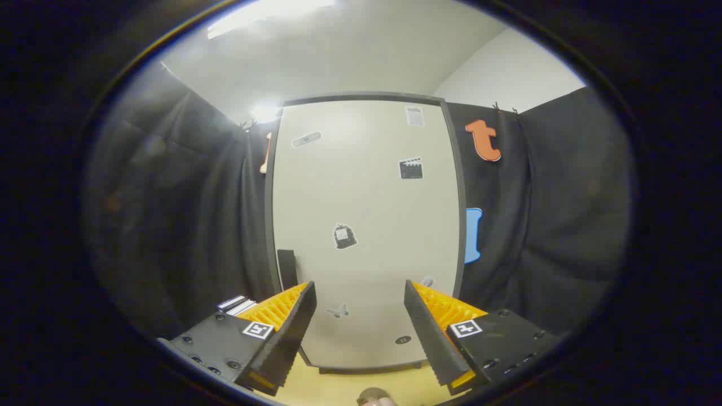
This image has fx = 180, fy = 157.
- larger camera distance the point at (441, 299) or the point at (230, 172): The point at (230, 172)
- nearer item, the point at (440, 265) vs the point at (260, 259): The point at (440, 265)
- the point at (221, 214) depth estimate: 74cm
